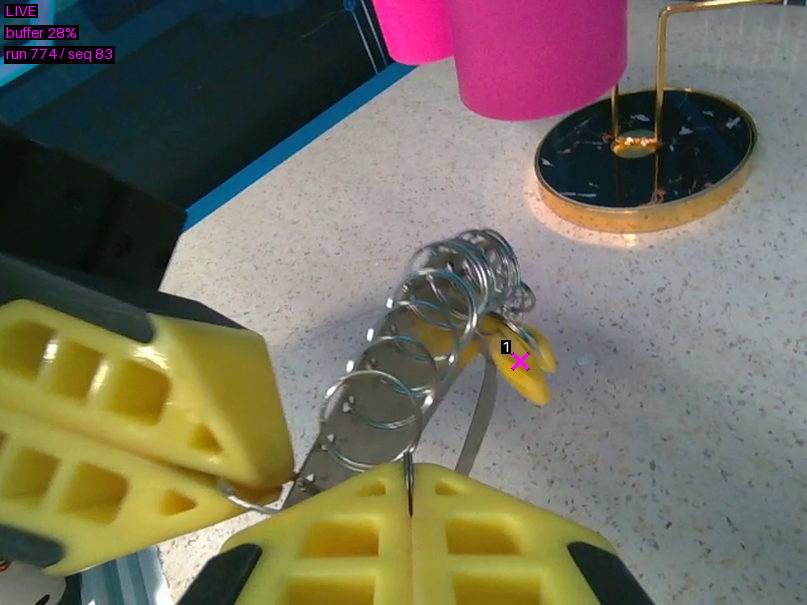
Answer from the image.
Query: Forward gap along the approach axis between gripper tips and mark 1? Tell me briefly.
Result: Approximately 54 mm.
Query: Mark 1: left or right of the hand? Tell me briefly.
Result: My answer: right.
